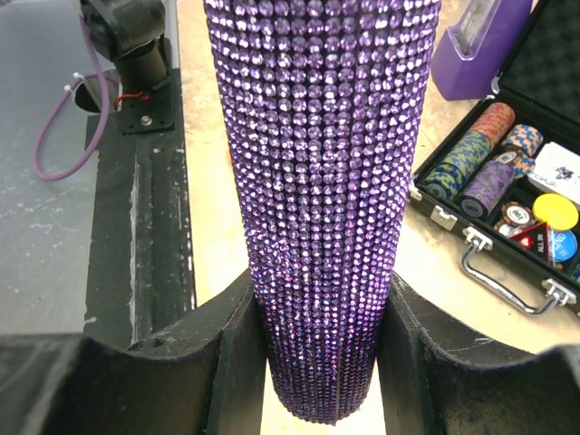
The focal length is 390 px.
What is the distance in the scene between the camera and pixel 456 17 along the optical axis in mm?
669

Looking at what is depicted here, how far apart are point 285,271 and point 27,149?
0.583 metres

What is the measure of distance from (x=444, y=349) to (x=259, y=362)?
55 mm

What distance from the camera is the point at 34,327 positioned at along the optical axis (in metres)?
0.420

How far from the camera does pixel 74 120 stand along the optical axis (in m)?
0.572

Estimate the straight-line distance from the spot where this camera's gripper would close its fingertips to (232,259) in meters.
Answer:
0.318

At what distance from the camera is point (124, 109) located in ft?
1.881

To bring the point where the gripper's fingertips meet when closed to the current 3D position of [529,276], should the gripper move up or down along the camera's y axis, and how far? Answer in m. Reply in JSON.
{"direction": "down", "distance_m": 0.036}

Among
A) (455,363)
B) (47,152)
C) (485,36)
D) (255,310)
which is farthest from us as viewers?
(47,152)

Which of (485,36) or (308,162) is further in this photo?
(485,36)

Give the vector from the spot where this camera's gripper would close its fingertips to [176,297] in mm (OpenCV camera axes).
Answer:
(-132, 58, 284)

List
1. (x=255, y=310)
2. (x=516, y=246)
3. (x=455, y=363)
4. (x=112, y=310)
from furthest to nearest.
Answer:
(x=112, y=310) > (x=516, y=246) > (x=255, y=310) > (x=455, y=363)

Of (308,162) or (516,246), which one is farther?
(516,246)

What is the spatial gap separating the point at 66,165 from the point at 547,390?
0.592 meters

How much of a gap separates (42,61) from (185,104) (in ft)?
0.816

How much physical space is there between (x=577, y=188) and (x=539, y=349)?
0.203m

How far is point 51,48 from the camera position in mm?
658

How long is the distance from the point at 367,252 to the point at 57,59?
0.722 metres

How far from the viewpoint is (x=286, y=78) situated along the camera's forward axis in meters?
0.062

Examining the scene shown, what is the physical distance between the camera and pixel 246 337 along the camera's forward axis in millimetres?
90

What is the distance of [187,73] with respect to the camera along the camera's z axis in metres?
0.623

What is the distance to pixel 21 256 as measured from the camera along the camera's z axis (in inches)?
18.29

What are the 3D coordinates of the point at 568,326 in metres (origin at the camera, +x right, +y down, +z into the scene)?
(0.295, 0.116, 0.387)

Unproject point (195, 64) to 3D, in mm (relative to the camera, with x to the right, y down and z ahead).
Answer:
(-147, -239, 633)

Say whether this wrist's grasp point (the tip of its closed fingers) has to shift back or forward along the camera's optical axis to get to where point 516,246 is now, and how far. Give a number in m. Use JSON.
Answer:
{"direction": "forward", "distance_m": 0.248}

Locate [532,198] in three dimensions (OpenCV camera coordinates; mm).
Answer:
(297, -23, 455)

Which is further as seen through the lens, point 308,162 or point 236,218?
point 236,218
